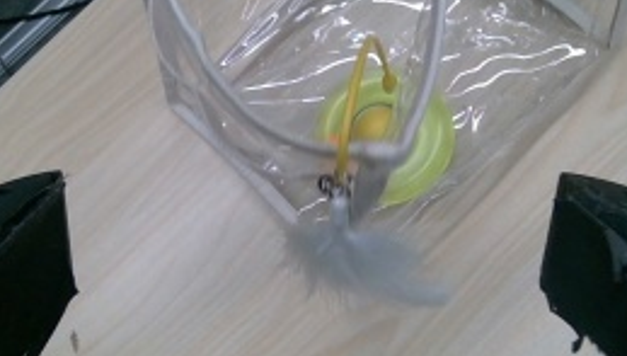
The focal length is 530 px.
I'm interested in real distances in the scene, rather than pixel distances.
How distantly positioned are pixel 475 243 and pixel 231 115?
0.650ft

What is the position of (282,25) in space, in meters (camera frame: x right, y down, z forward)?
(-0.026, -0.121, 0.414)

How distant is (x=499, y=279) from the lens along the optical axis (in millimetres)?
359

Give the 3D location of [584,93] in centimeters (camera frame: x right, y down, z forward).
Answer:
(18.4, -5.8, 37.7)

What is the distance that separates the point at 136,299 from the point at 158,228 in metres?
0.055

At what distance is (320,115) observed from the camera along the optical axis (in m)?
0.394

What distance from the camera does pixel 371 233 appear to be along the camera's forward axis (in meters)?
0.372

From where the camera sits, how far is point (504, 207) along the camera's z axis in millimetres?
368

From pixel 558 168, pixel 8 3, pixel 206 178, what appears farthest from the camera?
pixel 8 3

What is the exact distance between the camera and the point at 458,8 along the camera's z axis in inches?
15.57

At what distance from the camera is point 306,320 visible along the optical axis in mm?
368

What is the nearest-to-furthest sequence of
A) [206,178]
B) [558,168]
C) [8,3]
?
[558,168], [206,178], [8,3]

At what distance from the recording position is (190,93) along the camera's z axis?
40.6cm

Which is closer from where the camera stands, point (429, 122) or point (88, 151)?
point (429, 122)

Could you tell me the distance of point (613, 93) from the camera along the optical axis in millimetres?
375

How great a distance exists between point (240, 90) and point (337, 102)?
0.076 meters

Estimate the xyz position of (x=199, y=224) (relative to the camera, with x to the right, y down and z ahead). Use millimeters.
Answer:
(-87, 35, 392)

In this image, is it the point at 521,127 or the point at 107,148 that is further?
the point at 107,148

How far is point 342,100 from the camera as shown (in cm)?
39.7

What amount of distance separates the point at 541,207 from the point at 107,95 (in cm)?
34.0

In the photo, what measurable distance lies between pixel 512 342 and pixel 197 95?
0.921ft

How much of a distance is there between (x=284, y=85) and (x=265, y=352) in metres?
0.197
